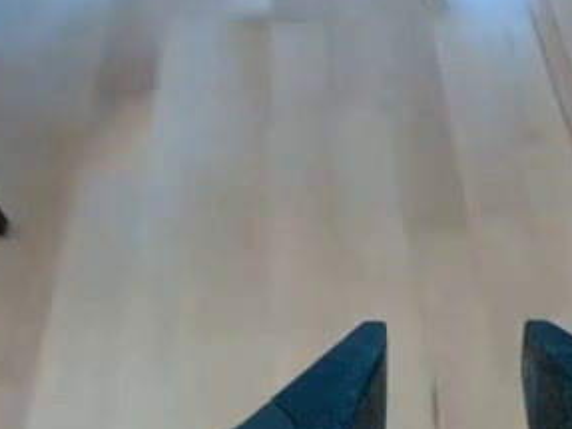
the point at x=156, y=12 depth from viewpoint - 61.0cm.
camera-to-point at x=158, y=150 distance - 51.4cm.
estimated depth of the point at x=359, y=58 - 55.8cm.
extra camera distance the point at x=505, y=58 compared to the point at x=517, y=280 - 12.5cm.
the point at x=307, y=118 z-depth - 52.2cm.
